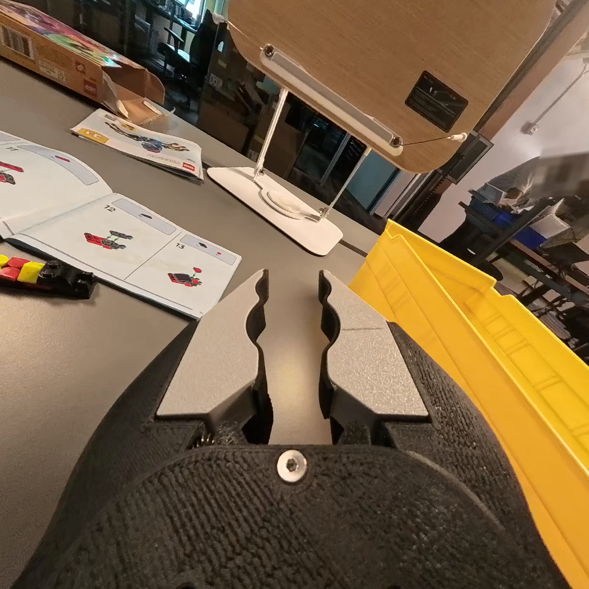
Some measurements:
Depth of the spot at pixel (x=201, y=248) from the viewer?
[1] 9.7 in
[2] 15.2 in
[1] 9.7 in
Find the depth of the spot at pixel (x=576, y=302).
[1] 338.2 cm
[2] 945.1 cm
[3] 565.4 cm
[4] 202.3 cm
[4] 202.3 cm
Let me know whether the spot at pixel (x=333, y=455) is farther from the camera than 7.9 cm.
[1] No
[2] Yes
[1] No
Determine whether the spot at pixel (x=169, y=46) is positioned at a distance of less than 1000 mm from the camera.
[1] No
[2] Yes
[1] No
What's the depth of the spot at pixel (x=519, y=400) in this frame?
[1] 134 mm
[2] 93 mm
[1] 134 mm
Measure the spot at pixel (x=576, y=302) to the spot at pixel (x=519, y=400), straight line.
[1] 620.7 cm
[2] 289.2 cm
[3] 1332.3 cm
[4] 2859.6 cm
[2] 289.2 cm
